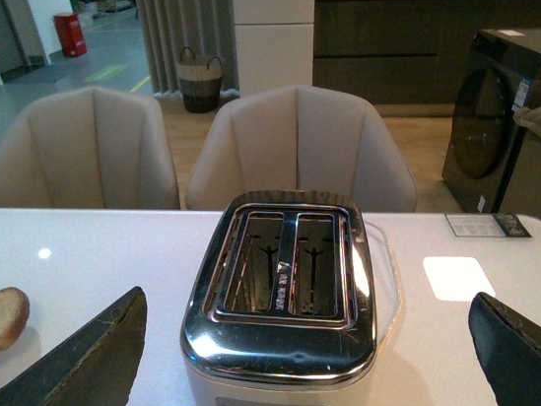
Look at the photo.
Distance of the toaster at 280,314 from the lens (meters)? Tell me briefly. Maybe 0.300 meters.
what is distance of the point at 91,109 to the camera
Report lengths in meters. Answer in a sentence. The point at 91,109 sits about 0.965 meters away.
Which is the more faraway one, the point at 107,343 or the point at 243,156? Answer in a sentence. I think the point at 243,156.
